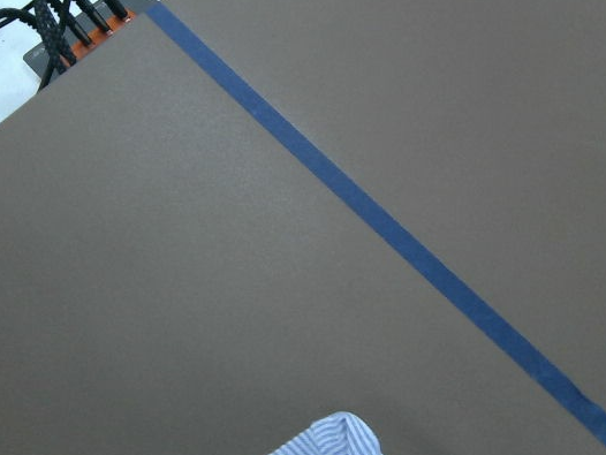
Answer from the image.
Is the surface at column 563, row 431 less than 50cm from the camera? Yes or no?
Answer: Yes
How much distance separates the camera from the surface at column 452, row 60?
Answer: The distance from the camera to the surface at column 452, row 60 comes out to 25.7cm.
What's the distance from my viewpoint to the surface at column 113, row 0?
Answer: The estimated depth of the surface at column 113, row 0 from the camera is 35.2cm.
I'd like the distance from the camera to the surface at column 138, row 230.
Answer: Seen from the camera, the surface at column 138, row 230 lies at a depth of 24.2cm.
